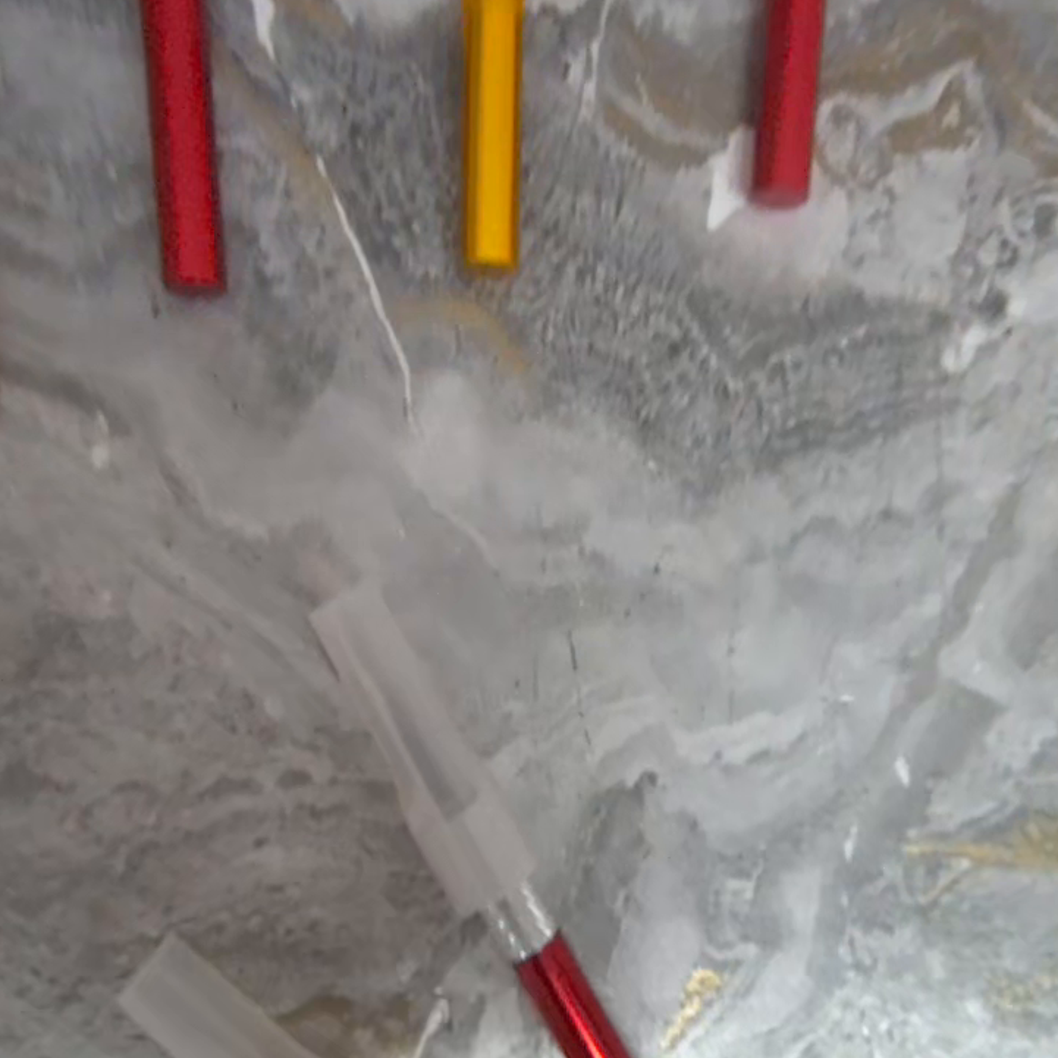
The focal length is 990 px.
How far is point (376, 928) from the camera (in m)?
0.13
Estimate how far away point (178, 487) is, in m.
0.12
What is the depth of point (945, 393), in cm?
13.5
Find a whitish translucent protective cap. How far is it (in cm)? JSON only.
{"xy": [452, 803], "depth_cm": 13.1}
